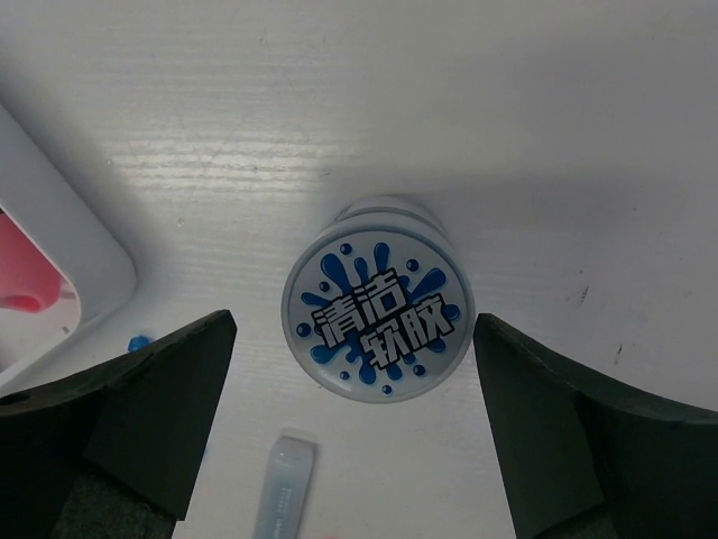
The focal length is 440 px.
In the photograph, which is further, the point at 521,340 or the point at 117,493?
the point at 521,340

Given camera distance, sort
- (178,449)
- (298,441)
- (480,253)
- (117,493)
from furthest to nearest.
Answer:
(298,441) > (480,253) > (178,449) > (117,493)

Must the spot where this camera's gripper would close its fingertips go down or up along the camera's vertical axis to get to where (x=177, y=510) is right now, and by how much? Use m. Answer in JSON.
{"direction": "down", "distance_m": 0.042}

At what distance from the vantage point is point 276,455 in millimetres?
244

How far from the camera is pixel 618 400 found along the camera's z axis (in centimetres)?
7.6

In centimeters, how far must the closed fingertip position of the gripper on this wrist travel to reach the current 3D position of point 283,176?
8.7

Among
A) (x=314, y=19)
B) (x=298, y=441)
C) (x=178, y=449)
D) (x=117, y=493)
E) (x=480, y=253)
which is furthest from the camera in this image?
(x=298, y=441)

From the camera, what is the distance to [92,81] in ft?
0.64

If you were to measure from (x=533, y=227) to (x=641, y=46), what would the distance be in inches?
3.32

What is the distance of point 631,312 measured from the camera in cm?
20.9

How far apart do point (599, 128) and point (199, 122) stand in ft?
0.58

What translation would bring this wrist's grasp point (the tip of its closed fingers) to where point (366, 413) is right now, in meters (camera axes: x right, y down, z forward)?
(0.004, 0.059, 0.084)

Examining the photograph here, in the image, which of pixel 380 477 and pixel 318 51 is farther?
pixel 380 477

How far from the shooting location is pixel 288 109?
195mm

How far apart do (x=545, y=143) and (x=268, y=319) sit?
15.4 cm

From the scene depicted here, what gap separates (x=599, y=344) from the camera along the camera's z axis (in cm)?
21.4

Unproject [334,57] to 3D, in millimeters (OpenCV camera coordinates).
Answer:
(-15, -89, 188)

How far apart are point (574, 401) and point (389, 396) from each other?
8.4 cm

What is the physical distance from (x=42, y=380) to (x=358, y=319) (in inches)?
8.13

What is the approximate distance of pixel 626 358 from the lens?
0.21m

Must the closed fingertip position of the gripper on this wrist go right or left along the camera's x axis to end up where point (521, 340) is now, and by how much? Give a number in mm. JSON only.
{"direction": "right", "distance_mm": 45}

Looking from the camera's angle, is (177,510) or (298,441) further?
(298,441)

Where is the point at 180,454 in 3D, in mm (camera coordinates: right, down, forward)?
(-47, 47, 109)

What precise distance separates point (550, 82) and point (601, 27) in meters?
0.03

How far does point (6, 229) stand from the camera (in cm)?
18.0

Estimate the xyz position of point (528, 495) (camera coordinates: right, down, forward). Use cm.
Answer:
(3.6, 5.1, 9.7)

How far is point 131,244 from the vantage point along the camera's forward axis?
0.709ft
